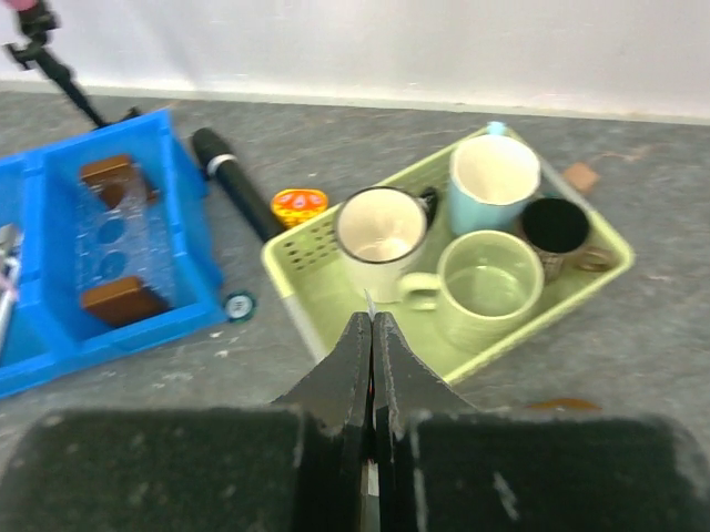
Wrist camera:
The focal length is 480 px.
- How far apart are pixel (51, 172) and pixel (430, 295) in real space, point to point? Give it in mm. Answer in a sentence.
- The actual distance between pixel (51, 172) and pixel (430, 295) is close to 436 millimeters.
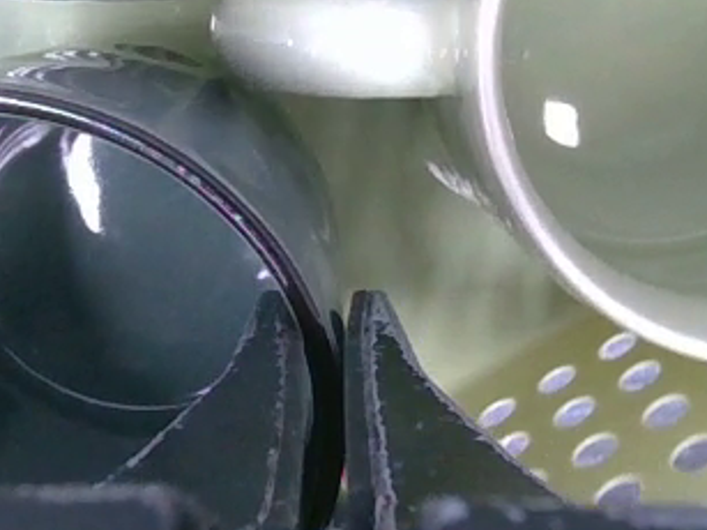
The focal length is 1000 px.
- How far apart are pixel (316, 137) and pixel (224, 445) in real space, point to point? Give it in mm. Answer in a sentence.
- The actual distance between pixel (316, 137) and pixel (224, 445) is close to 142 millimeters.
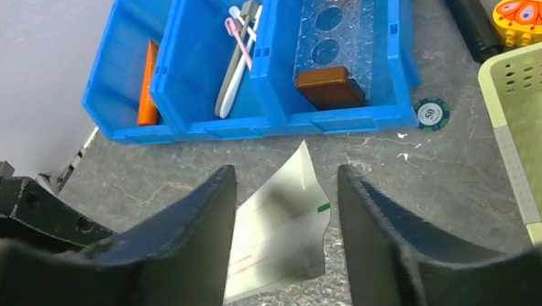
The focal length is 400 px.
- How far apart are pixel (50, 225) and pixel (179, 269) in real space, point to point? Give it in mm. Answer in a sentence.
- The actual distance between pixel (50, 225) and pixel (179, 269) is close to 153 millimeters.
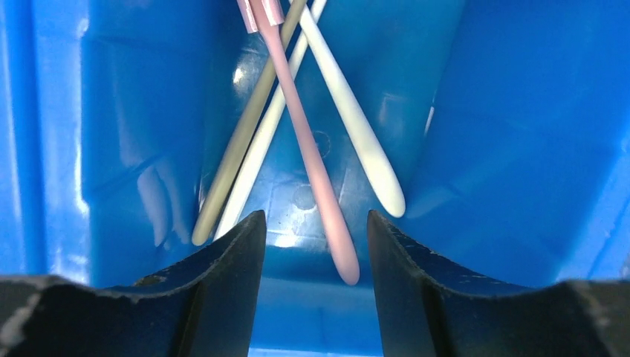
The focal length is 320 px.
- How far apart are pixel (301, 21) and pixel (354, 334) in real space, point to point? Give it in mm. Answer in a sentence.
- The actual distance between pixel (301, 21) and pixel (354, 334) is close to 169 millimeters.
